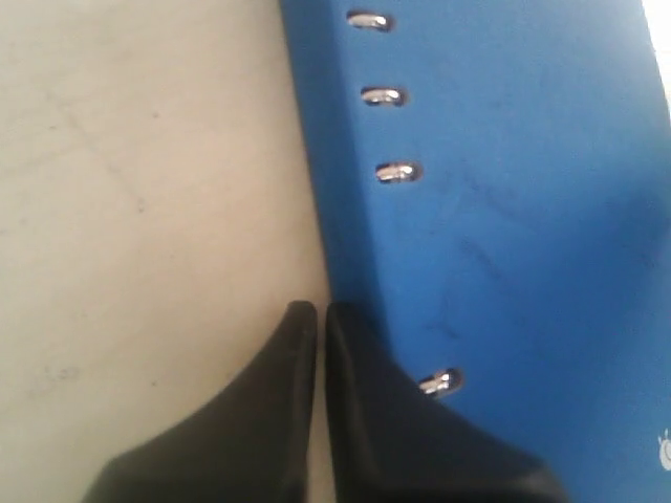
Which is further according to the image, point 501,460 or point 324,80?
point 324,80

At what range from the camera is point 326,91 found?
130mm

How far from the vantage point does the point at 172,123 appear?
0.128 m

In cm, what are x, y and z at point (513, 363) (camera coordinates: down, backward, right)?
(3.5, -13.3, 4.6)

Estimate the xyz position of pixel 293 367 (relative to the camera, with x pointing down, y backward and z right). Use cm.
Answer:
(2.4, -8.8, -0.7)

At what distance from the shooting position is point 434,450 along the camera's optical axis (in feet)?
0.203

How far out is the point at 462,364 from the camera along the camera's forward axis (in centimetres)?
12.7

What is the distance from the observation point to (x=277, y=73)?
0.468 ft

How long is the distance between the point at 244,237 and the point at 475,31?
85 mm

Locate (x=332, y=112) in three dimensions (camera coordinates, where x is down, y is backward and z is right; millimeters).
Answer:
(-29, -128, 0)

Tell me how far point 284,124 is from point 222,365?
0.213ft

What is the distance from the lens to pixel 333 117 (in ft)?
0.421

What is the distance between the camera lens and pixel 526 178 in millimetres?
144

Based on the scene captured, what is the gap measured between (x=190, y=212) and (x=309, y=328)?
0.145 feet

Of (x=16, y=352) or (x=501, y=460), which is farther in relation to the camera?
(x=16, y=352)

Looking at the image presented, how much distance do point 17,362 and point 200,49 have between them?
84mm

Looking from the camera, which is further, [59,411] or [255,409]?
[59,411]

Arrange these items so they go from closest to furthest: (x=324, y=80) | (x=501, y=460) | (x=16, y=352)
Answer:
(x=501, y=460)
(x=16, y=352)
(x=324, y=80)

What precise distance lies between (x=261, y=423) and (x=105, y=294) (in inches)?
2.50

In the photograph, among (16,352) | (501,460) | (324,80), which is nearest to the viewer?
(501,460)

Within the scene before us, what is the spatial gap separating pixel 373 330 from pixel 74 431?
2.66 inches

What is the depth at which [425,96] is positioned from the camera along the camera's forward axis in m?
0.133

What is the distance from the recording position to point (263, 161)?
137 millimetres
